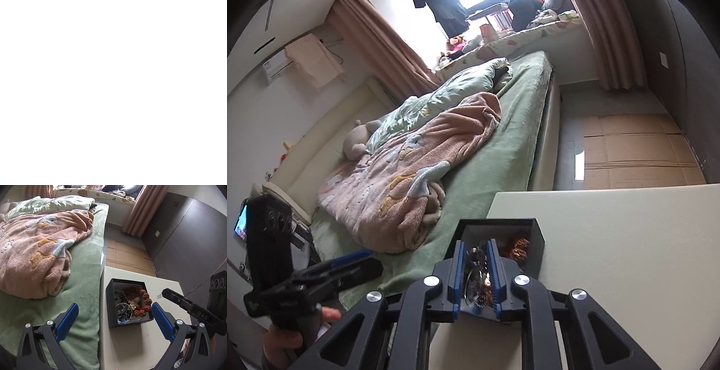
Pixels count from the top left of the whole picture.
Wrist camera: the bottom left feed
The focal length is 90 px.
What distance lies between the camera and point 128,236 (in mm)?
1597

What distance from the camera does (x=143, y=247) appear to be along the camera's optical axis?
154.6 cm

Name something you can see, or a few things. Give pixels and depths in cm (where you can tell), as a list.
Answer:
- cream table [129,348]: 18.9 cm
- pink fleece blanket [33,256]
- dark wall [188,241]: 67.1 cm
- black jewelry box [111,301]: 21.6 cm
- green sheet [79,277]: 27.6 cm

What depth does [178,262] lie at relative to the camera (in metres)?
0.824

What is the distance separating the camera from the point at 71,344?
157 millimetres

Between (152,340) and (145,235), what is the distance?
1.776 m

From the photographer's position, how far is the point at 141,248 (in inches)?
57.90

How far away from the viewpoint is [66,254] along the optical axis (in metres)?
0.262

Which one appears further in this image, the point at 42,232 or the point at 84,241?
the point at 84,241

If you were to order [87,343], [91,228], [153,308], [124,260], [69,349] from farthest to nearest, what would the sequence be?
[124,260]
[91,228]
[87,343]
[69,349]
[153,308]

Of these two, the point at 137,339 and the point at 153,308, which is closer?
the point at 153,308

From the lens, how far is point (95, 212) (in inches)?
26.22

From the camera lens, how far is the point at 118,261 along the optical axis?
42.69 inches

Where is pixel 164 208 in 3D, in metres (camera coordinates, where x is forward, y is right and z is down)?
(1.028, 0.852, -1.174)

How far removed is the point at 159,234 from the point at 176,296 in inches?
55.31

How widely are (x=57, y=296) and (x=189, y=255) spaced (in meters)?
1.071

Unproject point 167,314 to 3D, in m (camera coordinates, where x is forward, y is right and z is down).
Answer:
(0.082, 0.059, 0.040)

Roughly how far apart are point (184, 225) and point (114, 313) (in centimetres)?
120.8
